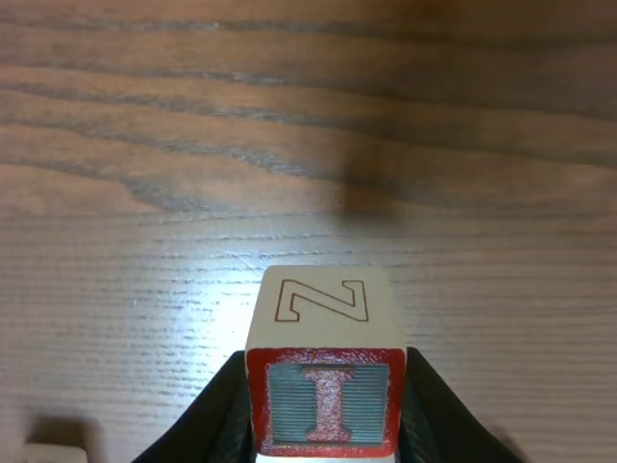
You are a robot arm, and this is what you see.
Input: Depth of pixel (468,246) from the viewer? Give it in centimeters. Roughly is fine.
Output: Roughly 14 centimeters.
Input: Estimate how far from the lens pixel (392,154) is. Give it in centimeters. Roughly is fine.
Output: Roughly 14 centimeters.
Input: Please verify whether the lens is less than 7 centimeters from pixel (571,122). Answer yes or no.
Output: No.
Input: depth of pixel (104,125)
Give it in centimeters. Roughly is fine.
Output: Roughly 15 centimeters.
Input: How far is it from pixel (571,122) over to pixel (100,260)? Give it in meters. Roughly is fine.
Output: Roughly 0.17 meters.
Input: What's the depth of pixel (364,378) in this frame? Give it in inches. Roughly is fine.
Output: Roughly 3 inches.
